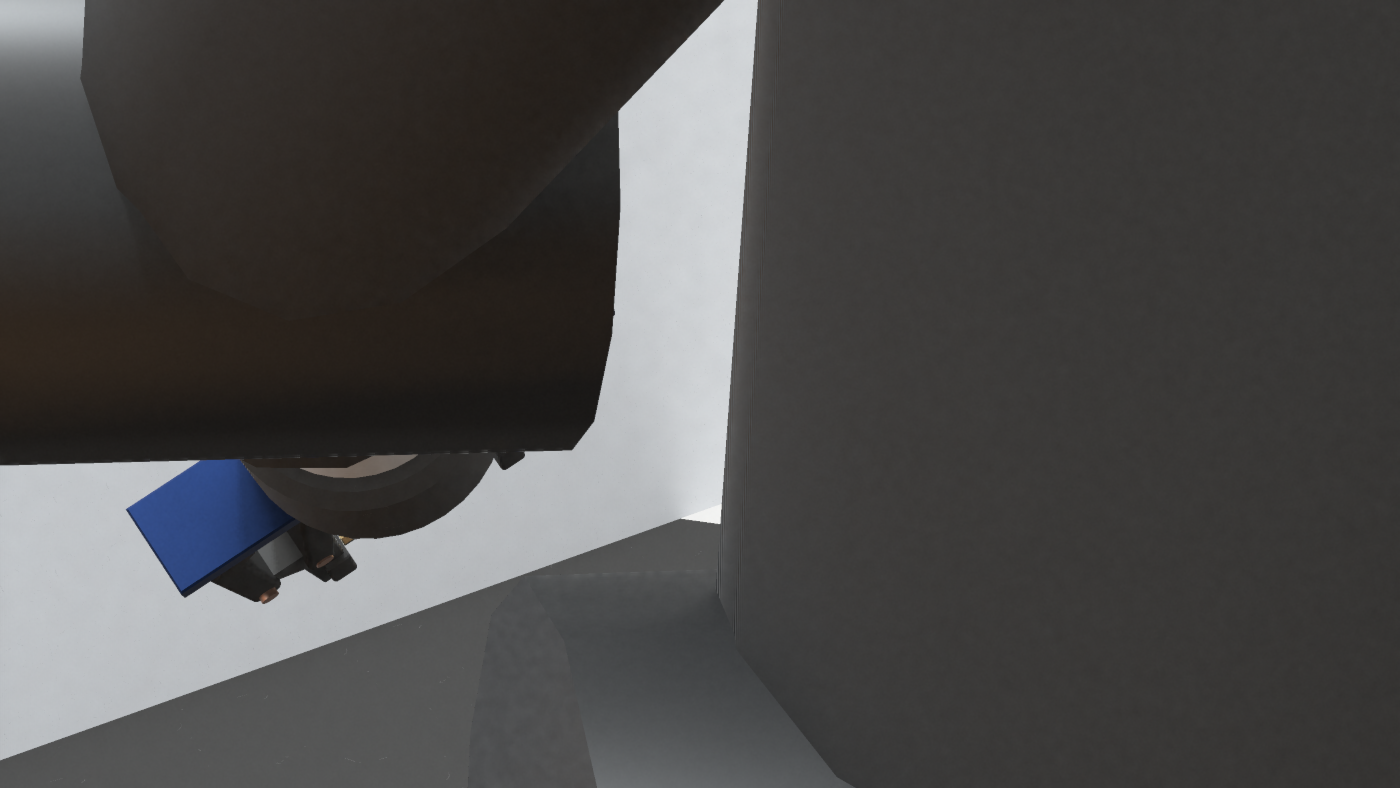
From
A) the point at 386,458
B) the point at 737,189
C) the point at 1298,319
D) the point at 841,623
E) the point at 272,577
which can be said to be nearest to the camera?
the point at 1298,319

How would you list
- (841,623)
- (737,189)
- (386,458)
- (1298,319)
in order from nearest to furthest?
(1298,319) → (841,623) → (386,458) → (737,189)

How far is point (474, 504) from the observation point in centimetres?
455.2

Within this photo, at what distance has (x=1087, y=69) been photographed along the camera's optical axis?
21.8cm

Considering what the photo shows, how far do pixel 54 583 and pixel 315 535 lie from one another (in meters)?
3.210

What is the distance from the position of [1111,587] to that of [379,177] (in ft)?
0.609

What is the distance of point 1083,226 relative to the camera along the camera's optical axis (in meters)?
0.222

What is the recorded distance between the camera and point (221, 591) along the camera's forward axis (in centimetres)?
408.1

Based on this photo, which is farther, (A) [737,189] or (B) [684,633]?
(A) [737,189]

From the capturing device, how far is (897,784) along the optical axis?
0.246m

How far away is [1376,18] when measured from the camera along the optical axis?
0.215 metres

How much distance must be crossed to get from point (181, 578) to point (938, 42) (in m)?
0.450

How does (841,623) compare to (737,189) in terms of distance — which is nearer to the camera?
(841,623)

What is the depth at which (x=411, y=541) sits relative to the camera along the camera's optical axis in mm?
4429

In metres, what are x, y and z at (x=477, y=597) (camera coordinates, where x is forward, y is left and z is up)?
(4.549, 0.330, -0.301)

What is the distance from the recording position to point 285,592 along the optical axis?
419.7cm

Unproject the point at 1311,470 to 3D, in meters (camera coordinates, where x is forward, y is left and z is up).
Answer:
(0.228, -0.045, -0.006)

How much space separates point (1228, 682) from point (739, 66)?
4837 mm

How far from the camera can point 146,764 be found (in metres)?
3.759

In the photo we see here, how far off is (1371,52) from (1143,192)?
0.019m

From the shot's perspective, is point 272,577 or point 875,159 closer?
point 875,159

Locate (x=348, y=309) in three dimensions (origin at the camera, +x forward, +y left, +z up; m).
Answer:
(0.448, 0.051, 0.012)

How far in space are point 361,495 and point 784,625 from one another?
1.218ft
